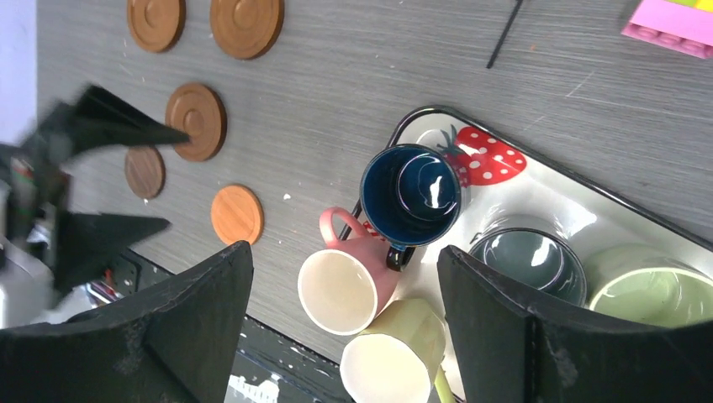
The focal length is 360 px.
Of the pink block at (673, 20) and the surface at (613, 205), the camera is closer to the pink block at (673, 20).
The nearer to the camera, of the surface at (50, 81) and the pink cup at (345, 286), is the pink cup at (345, 286).
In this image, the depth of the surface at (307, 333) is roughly 19 in.
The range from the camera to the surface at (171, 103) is 20 in.
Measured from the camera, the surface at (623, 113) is 12 in away.
